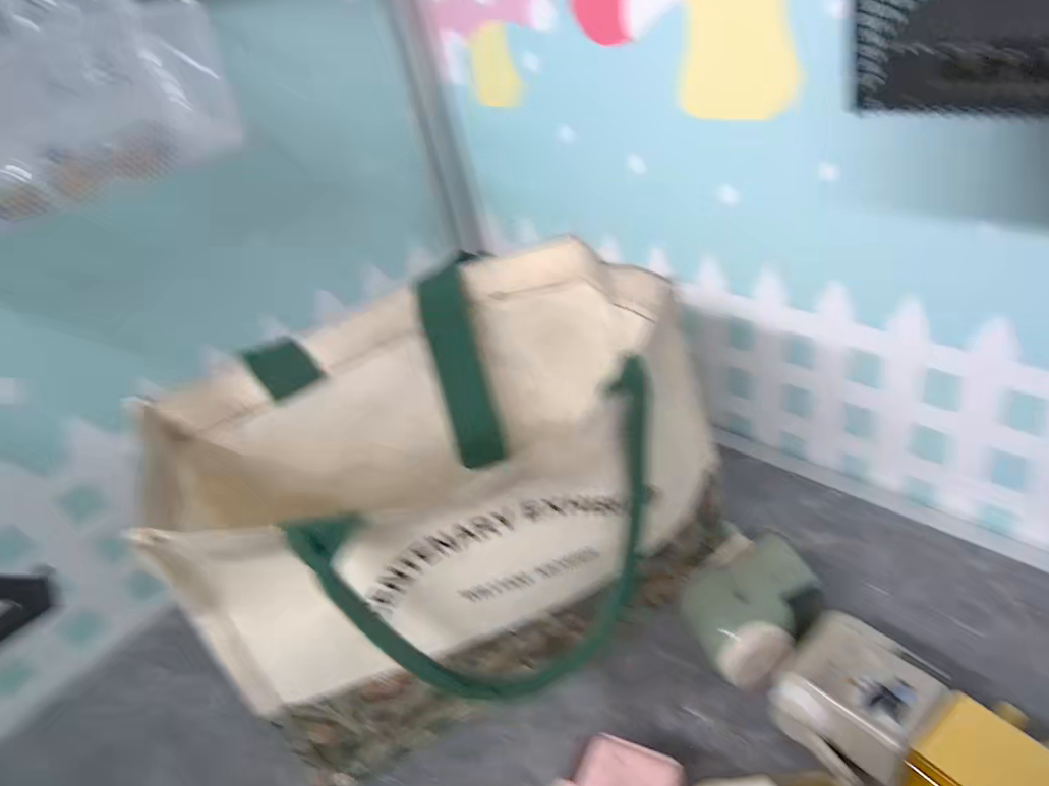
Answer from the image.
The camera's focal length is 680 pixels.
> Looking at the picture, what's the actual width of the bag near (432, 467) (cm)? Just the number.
31.5
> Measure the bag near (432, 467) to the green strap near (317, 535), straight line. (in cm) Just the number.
20.6
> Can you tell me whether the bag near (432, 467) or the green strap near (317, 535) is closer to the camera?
green strap
